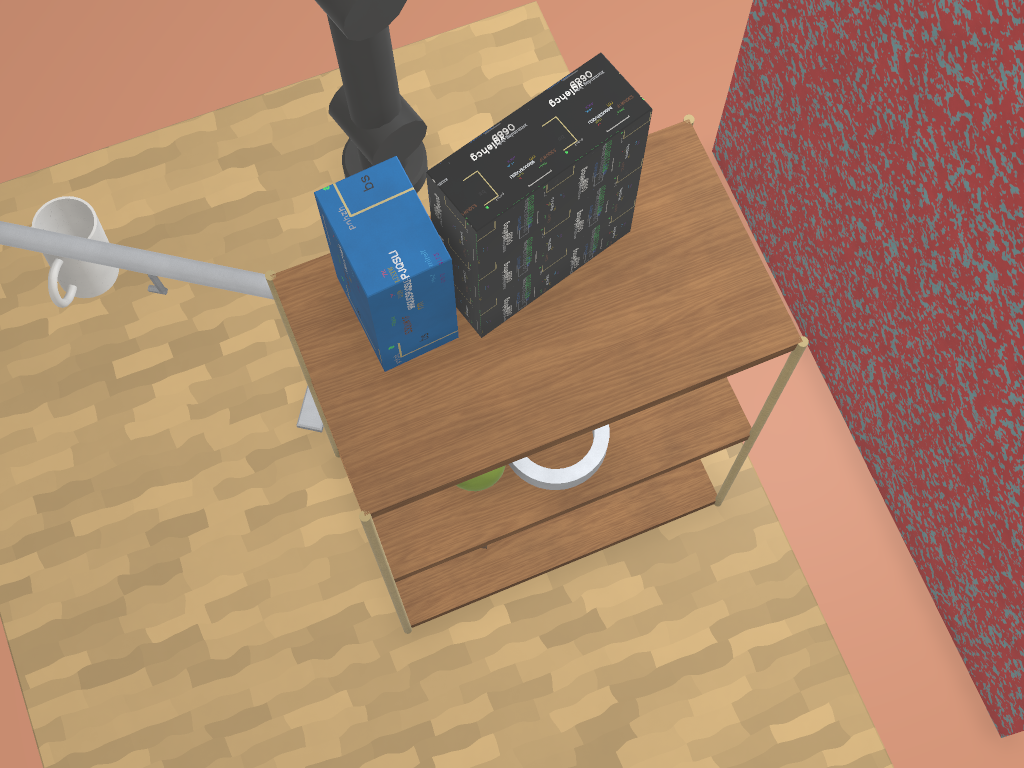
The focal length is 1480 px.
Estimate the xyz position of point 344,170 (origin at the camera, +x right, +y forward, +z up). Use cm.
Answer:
(-20.6, 181.8, 26.2)

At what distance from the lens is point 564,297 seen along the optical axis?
1230 millimetres

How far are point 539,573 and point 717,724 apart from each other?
0.26m

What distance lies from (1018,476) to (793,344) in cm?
80.9

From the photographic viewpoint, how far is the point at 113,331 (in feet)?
5.85

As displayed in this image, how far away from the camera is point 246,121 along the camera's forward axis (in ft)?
6.16

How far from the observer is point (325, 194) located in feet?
3.56

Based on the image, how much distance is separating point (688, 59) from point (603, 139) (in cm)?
170.7

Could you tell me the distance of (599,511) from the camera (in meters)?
1.70

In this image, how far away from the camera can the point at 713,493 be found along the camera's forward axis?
5.585ft

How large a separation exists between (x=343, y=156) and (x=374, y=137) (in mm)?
141

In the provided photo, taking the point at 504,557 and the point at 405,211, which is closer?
the point at 405,211

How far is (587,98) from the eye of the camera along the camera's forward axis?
1057mm

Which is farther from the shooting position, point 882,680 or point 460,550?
point 882,680

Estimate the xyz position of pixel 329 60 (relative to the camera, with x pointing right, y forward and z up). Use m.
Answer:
(-0.330, 2.680, 0.585)

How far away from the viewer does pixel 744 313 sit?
1.23m

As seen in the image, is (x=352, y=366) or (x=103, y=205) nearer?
(x=352, y=366)

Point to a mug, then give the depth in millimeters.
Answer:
(69,269), 1626 millimeters
